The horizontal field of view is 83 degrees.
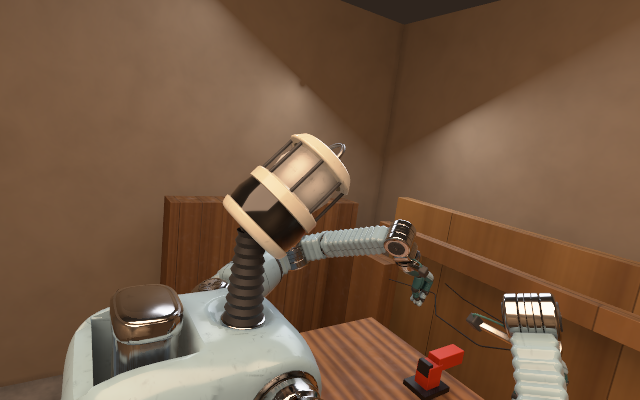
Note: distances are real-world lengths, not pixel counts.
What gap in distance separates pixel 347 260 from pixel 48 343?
5.929 ft

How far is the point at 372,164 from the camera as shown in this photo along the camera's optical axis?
3.049 meters

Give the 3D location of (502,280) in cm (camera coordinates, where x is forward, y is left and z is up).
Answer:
(167.9, -84.2, -37.1)

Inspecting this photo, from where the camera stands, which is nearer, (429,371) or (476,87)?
(429,371)

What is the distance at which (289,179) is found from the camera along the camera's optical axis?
582 millimetres

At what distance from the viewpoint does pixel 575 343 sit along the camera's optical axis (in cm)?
160.4

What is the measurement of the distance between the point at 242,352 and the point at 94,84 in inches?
76.15

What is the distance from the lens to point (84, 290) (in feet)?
6.870

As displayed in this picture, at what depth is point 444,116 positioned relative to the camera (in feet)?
8.472

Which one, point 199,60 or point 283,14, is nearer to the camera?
point 199,60

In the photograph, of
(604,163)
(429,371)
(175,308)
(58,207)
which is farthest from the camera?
(58,207)

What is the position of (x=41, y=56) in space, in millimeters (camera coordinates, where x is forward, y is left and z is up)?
(1776, 1359, 700)

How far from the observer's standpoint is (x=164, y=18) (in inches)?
79.50

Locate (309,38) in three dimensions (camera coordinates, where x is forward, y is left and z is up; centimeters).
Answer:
(250.6, 7.2, 111.2)

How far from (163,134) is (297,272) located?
1224 millimetres

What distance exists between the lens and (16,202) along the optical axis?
1844mm

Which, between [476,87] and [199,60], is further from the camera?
[476,87]

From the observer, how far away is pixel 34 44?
5.751ft

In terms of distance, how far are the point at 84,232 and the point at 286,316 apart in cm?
134.8

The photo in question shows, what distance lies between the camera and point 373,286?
7.306 feet

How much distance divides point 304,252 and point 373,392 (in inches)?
19.65

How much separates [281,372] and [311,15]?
8.066 ft

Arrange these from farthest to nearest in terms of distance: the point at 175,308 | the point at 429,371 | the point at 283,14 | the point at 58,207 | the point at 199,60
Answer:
the point at 283,14 → the point at 199,60 → the point at 58,207 → the point at 429,371 → the point at 175,308
